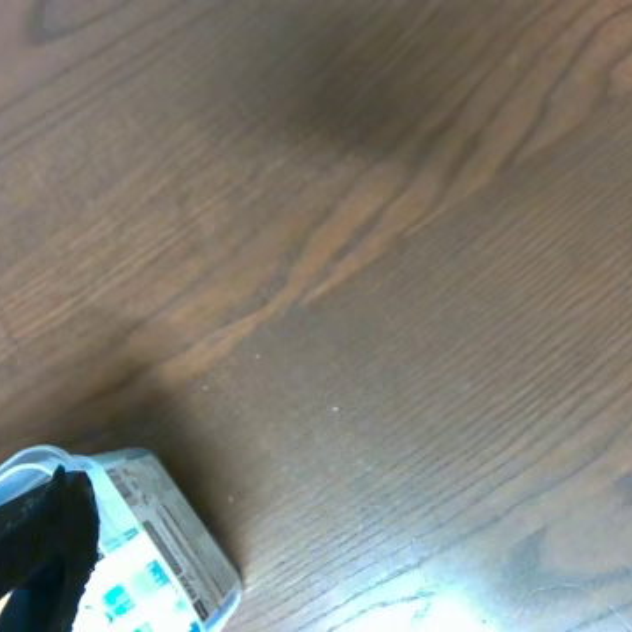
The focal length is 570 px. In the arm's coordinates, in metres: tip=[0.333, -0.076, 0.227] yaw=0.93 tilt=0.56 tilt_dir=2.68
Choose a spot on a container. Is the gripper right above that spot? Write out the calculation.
Container: at (165, 585)
Spot straight below the gripper: (425, 423)
Gap right in the image ~ -0.124 m
Gap up in the image ~ -0.075 m
Image right, in the arm's axes = (cos(yaw), sin(yaw)) = (cos(0.93), sin(0.93)) = (0.598, 0.802)
Image up, in the arm's axes = (-sin(yaw), cos(yaw)) = (-0.802, 0.598)
Move = gap right * image right + gap up * image up = -0.124 * (0.598, 0.802) + (-0.075) * (-0.802, 0.598) = (-0.014, -0.144) m
Goal = tip + move = (0.333, -0.076) + (-0.014, -0.144) = (0.319, -0.220) m
Distance to move = sqrt((-0.014)**2 + (-0.144)**2) = 0.145 m
Lined up (within 0.02 m)? 0.145 >= 0.02, so no
